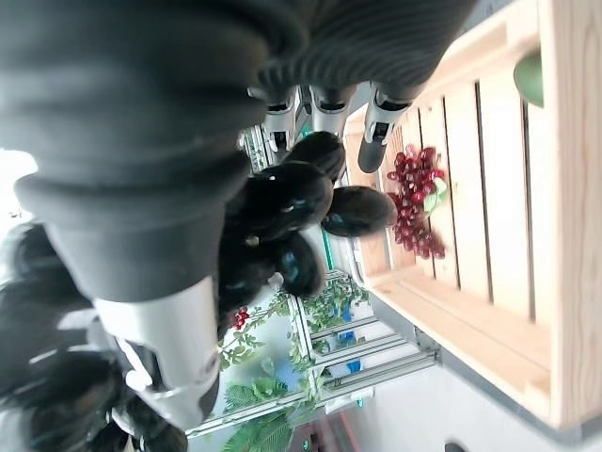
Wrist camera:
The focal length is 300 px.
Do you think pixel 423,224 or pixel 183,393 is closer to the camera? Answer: Pixel 183,393 is in front.
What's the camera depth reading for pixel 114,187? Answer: 5.0 cm or so.
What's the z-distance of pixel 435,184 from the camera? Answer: Its depth is about 40.9 cm.
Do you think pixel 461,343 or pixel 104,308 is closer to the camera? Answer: That would be pixel 104,308.
